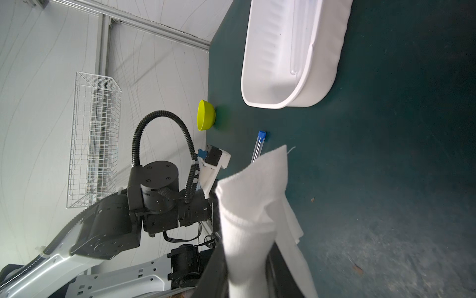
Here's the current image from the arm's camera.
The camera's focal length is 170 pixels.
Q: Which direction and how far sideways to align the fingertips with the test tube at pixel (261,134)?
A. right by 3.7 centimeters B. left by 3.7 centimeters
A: A. right by 3.7 centimeters
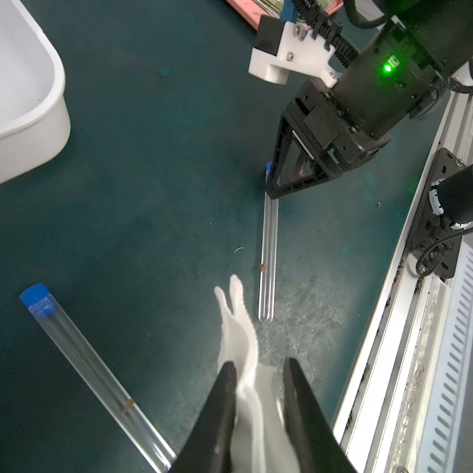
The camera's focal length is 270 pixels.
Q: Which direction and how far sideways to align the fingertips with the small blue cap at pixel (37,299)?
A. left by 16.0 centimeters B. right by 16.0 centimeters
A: A. left by 16.0 centimeters
